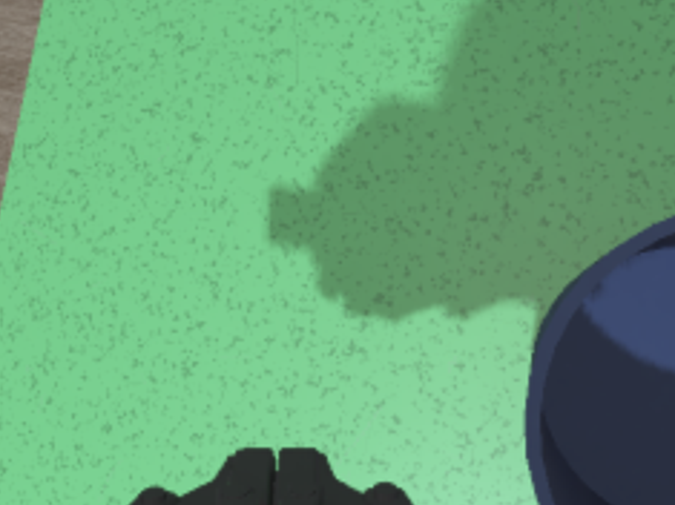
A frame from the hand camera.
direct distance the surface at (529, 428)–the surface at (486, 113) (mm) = 127
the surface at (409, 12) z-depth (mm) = 244
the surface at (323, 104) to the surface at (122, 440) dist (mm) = 149
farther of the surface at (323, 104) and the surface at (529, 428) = surface at (323, 104)
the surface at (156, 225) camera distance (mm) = 266
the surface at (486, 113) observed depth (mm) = 234
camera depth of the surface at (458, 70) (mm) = 237
